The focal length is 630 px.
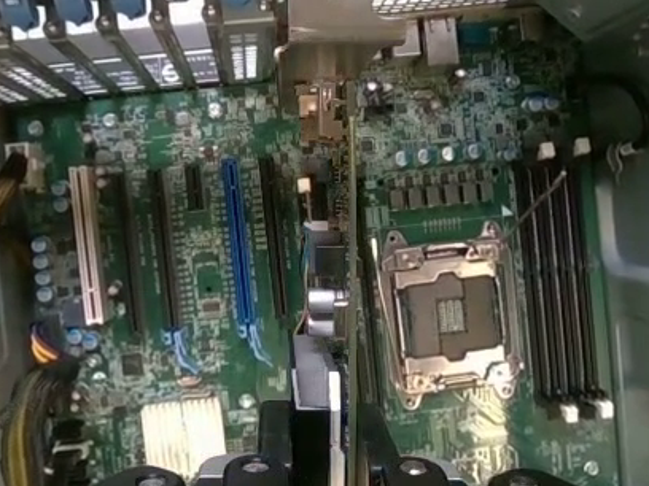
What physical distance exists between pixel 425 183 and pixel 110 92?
0.180 metres

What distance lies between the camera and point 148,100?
13.33 inches

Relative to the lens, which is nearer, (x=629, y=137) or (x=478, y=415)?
(x=629, y=137)

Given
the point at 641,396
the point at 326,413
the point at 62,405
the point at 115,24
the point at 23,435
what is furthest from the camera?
the point at 641,396

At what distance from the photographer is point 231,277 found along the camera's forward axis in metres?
0.348

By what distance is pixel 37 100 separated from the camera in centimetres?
32.3

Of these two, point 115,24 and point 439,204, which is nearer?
point 115,24

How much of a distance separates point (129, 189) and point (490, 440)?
24.9 centimetres

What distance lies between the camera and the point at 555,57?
36.4cm

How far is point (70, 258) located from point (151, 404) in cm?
9.3

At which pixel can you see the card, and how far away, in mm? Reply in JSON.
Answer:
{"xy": [326, 318], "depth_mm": 156}

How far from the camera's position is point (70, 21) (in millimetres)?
225

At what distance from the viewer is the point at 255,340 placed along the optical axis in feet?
1.149

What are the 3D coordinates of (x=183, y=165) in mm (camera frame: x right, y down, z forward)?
(-78, -43, 342)

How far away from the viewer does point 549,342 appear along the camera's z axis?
1.207 feet

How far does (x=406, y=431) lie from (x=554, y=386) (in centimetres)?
8.8

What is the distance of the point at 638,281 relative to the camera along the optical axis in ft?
1.136

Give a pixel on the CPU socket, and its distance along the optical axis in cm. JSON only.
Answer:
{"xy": [449, 318], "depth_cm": 36.1}

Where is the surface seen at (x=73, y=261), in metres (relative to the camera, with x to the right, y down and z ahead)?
(-0.138, 0.010, 0.337)
